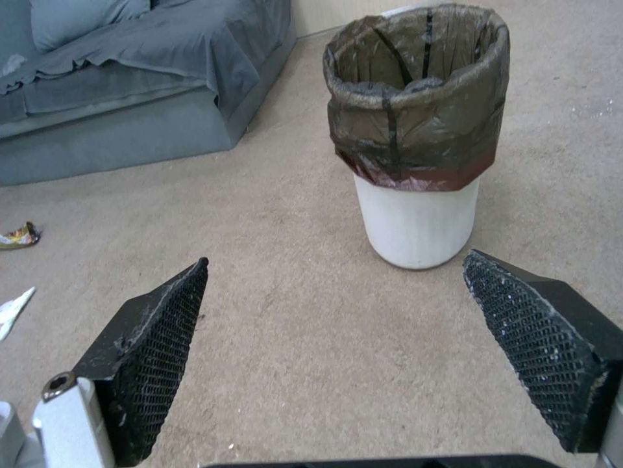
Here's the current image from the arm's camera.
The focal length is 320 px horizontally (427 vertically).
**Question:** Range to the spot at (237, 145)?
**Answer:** Looks like 108.5 cm.

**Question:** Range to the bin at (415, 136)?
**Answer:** Looks like 36.1 cm.

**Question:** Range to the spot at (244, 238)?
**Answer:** Looks like 76.5 cm.

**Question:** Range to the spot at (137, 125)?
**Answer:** Looks like 110.4 cm.

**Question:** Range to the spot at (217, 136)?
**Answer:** Looks like 106.2 cm.

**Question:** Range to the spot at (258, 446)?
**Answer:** Looks like 46.3 cm.

